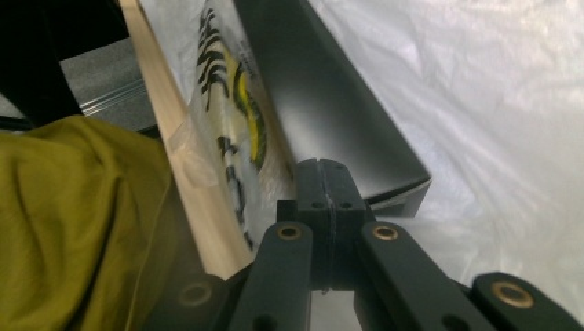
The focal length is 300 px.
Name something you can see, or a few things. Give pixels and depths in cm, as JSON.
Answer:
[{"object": "box", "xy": [324, 88], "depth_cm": 15.7}, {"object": "bag", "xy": [482, 104], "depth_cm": 21.0}]

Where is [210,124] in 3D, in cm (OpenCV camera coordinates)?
(-4.5, -2.2, 16.6)

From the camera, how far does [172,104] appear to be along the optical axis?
10.08 inches

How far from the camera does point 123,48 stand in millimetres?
1497

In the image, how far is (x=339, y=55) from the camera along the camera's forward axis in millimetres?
169

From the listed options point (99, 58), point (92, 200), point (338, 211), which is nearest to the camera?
point (338, 211)

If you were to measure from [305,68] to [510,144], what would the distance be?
0.460 feet

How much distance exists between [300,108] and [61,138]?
31.2 cm

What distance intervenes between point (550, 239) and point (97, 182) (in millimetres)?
325

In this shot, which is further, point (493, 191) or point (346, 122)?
point (493, 191)

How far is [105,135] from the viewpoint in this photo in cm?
32.2

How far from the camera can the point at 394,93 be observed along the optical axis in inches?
8.92

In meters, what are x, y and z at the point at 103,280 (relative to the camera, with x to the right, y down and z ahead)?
(-0.132, 0.081, 0.209)

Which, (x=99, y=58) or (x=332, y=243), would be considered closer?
(x=332, y=243)

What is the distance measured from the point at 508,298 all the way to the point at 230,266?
144 millimetres

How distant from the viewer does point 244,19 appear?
0.625 ft

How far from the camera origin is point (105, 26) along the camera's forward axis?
1275 millimetres

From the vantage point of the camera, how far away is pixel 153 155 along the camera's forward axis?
1.077 ft
